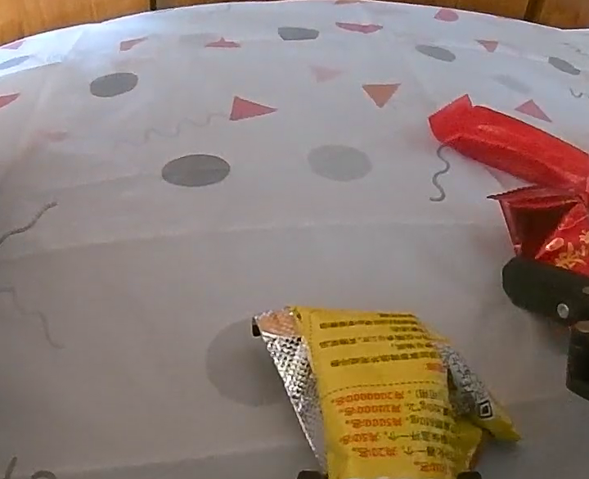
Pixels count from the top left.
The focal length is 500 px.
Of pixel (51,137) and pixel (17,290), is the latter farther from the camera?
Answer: No.
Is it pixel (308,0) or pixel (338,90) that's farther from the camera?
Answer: Pixel (308,0) is further.
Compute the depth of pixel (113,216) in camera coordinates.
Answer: That's 7.8 inches.
